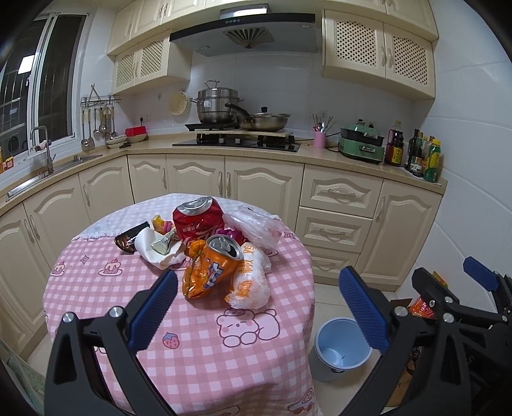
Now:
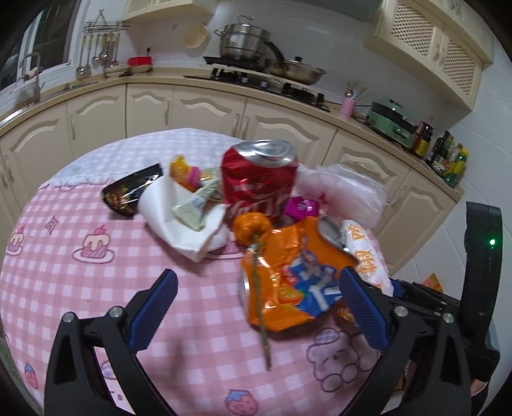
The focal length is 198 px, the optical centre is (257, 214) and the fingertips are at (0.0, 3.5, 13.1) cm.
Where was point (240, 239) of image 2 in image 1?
[191, 259]
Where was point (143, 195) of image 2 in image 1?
[136, 238]
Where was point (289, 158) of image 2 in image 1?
[206, 207]
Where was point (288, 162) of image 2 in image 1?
[206, 209]
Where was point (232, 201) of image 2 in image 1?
[183, 237]
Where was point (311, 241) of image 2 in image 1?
[207, 251]
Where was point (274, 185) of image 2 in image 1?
[208, 225]
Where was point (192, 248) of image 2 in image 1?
[157, 261]
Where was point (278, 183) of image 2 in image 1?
[210, 223]
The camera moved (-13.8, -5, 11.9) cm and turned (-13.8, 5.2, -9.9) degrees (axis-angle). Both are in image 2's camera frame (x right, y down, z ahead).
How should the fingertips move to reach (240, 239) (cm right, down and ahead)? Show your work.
Same point in image 1: (191, 259)
Lens distortion: too large to triangulate
Estimated depth ≈ 19.7 cm
Right of the camera = (x − centre x) × depth / focal length = (240 − 257) × 19.7 / 198 = -1.7 cm
Down from the camera = (y − centre y) × depth / focal length = (239 − 214) × 19.7 / 198 = 2.5 cm
Offset = (right, down, depth) − fingertips = (-1.7, 2.5, 19.7) − (0.0, 3.5, 13.1) = (-1.7, -1.0, 6.6) cm
Between the fingers? no
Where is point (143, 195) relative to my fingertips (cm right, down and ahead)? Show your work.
Same point in image 1: (136, 238)
Lens distortion: too large to triangulate
Estimated depth ≈ 17.2 cm
Right of the camera ≈ -11.4 cm
Down from the camera ≈ -1.8 cm
Offset = (right, down, depth) − fingertips = (-11.4, -1.8, 17.2) − (0.0, 3.5, 13.1) = (-11.4, -5.3, 4.1) cm
Between the fingers? no
